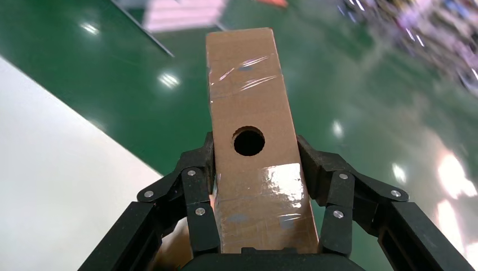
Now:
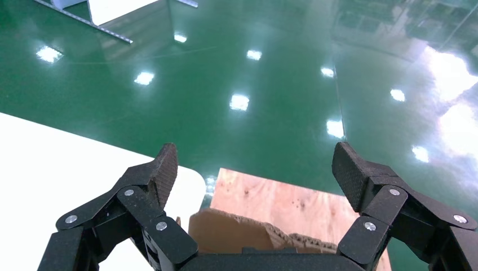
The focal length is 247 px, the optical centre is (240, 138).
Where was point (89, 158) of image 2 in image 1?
[106, 143]
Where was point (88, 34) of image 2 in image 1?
[136, 36]
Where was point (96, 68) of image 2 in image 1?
[134, 68]
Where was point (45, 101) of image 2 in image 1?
[86, 83]
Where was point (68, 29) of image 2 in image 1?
[122, 27]
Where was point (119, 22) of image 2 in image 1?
[166, 35]
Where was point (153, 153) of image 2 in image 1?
[156, 154]
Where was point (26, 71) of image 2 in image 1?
[79, 53]
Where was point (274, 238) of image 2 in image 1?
hidden
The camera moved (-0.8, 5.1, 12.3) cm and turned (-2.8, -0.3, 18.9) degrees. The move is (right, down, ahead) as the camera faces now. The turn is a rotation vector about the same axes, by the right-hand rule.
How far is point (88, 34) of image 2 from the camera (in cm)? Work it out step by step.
Same point in image 1: (136, 36)
Lens distortion: small
Corrected for the turn = (136, 36) rotated by (2.8, 0.3, -18.9) degrees = (106, 62)
Disparity in y = 62 − 34 = 28 px
Pixels from centre = 62 − 138 = -76 px
Depth = (focal length × move down − pixels from centre × move ahead) ÷ disparity = (247 × 5.1 − (-76) × 12.3) ÷ 28 = (1259.7 − (-934.8)) ÷ 28 = 2194.5 ÷ 28 = 78.4 cm
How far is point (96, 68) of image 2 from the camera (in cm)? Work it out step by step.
Same point in image 1: (134, 68)
Lens distortion: small
Corrected for the turn = (134, 68) rotated by (2.8, 0.3, -18.9) degrees = (115, 94)
Disparity in y = 94 − 68 = 26 px
Pixels from centre = 94 − 138 = -44 px
Depth = (focal length × move down − pixels from centre × move ahead) ÷ disparity = (247 × 5.1 − (-44) × 12.3) ÷ 26 = (1259.7 − (-541.2)) ÷ 26 = 1800.9 ÷ 26 = 69.3 cm
